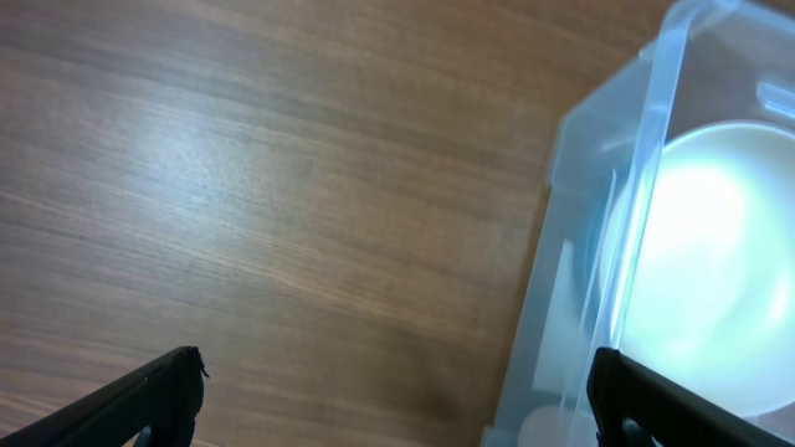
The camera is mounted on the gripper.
**Where's the container at (711, 75) relative to the claw, left or right? Use a full sentence.**
From the hand's current position, the container at (711, 75) is to the right.

**How far does the hand need to go straight ahead to be even with the container at (711, 75)? Answer in cm. Use a full sentence.**
In the gripper's forward direction, the gap from the tips to the container at (711, 75) measures 20.2 cm.

